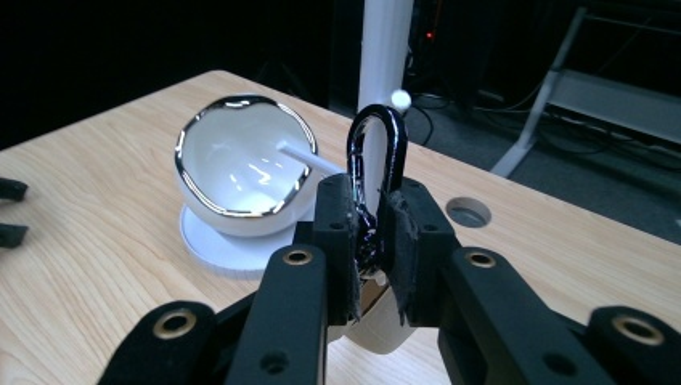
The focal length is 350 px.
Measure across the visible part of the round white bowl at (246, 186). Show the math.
True size ≈ 12.6 cm
Edges: (243, 95), (251, 236)
Size in the image = sqrt((251 - 243)^2 + (236 - 95)^2) = 141 px
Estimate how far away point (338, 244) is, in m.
0.081
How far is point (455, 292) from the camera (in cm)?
7.0
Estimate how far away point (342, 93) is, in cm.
181.4
